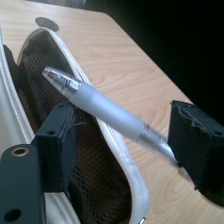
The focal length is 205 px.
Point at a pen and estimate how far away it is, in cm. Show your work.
Location: (106, 109)
Endpoints: (109, 126), (121, 108)
Apparent size = sqrt((121 - 109)^2 + (126 - 108)^2) = 22 px
Real size ≈ 1.2 cm
Depth = focal length * real size / apparent size = 205 * 1.2 / 22 = 11.2 cm
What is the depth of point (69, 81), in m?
0.101
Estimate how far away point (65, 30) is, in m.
0.436
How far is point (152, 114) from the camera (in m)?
0.393
